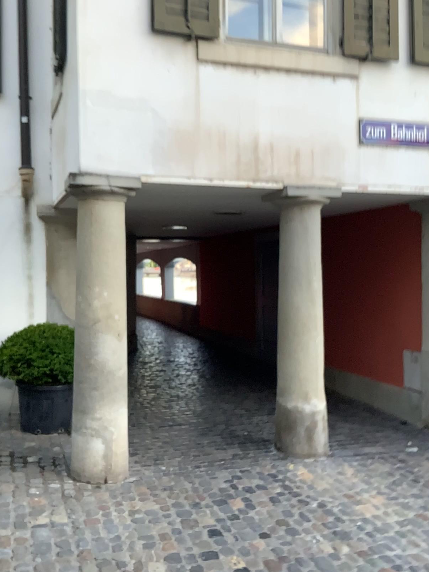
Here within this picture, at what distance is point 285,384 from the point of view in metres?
4.78

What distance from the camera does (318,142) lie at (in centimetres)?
472

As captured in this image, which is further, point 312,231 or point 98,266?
point 312,231

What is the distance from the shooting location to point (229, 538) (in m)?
3.28

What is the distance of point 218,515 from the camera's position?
3579 mm

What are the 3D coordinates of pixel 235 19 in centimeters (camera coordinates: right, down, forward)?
(16, -212, 456)

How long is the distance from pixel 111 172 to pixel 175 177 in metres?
0.49

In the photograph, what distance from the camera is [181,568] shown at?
117 inches

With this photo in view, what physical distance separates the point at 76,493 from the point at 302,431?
1.85m

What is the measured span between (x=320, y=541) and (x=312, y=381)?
166cm

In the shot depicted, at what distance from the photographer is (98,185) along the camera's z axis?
408 cm

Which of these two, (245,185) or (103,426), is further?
(245,185)

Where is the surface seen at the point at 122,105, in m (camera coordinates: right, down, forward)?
(-0.67, -1.31, 4.17)

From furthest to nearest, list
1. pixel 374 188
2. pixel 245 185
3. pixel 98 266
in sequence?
pixel 374 188
pixel 245 185
pixel 98 266

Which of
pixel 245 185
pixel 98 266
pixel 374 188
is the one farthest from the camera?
pixel 374 188

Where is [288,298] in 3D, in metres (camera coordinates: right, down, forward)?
(0.61, 0.10, 4.73)

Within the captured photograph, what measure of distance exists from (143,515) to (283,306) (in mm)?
1998

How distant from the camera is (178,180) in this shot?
4298mm

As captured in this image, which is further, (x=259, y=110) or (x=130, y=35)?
(x=259, y=110)

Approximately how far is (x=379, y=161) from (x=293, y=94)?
95 cm

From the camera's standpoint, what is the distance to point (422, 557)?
3093 mm

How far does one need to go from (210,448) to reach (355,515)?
150 cm

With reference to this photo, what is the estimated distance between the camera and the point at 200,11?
4366 millimetres
